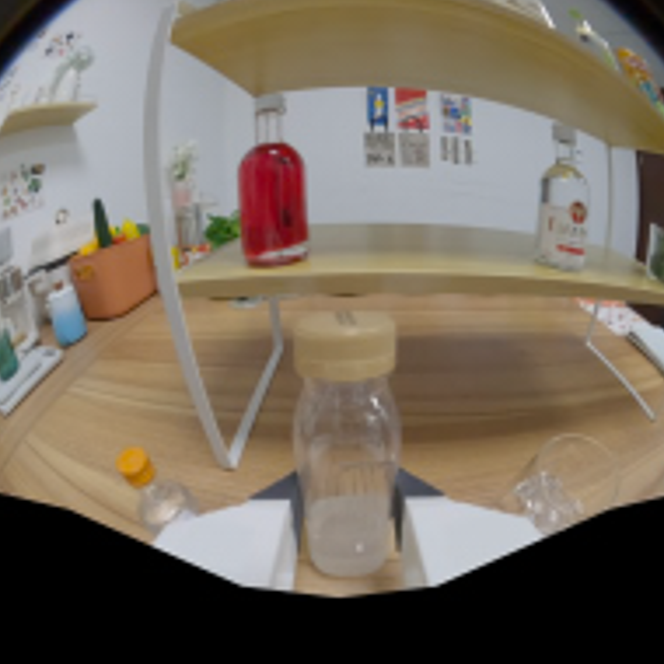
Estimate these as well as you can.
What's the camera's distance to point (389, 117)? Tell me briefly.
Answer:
Around 1.55 metres.
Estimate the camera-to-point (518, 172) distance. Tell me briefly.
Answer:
I'd say 1.59 metres.
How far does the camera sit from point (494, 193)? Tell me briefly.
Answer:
About 1.69 metres from the camera.
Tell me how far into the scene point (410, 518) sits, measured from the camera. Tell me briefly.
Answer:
I'd estimate 0.08 metres.
